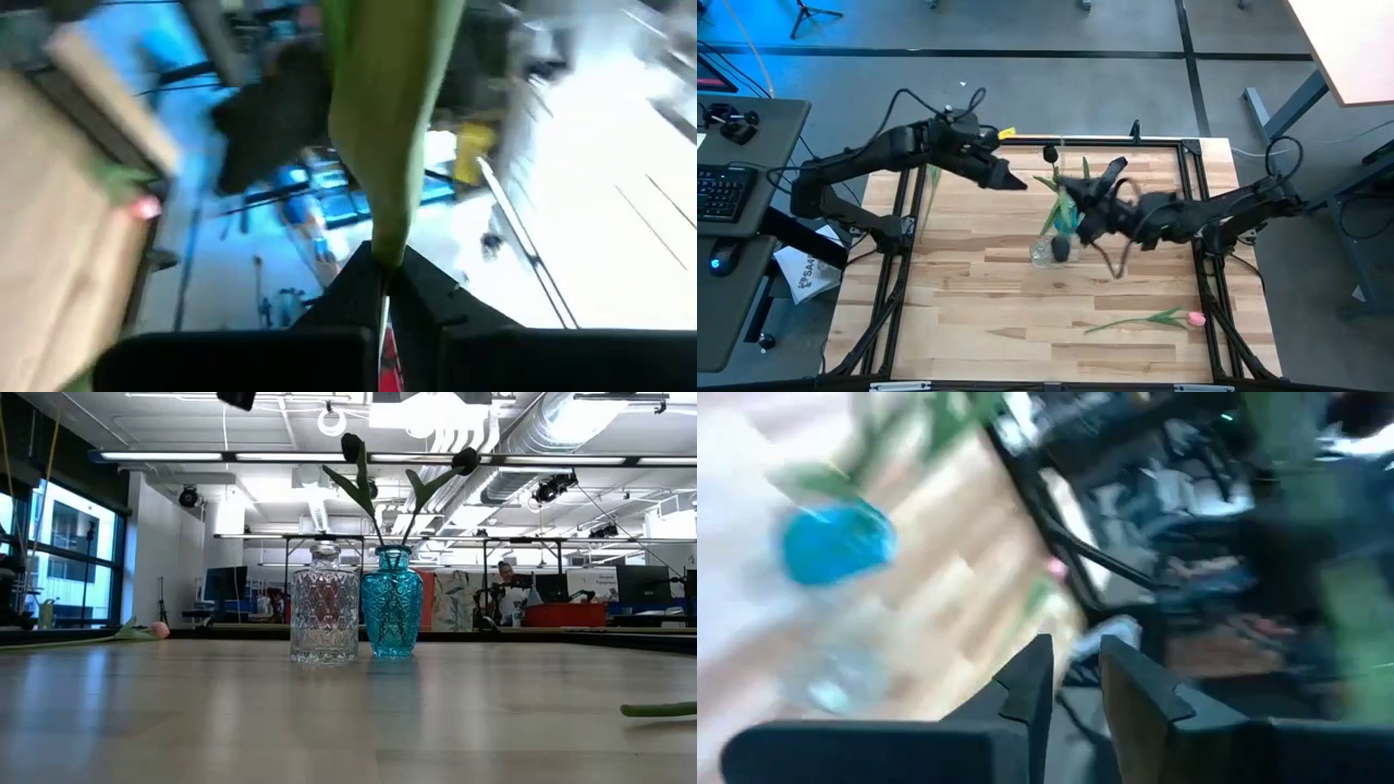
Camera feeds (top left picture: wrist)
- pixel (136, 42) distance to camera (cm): 226.0
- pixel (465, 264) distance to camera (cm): 381.0
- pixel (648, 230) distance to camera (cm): 224.5
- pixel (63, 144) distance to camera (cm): 50.6
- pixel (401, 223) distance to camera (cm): 9.4
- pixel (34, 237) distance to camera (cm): 43.1
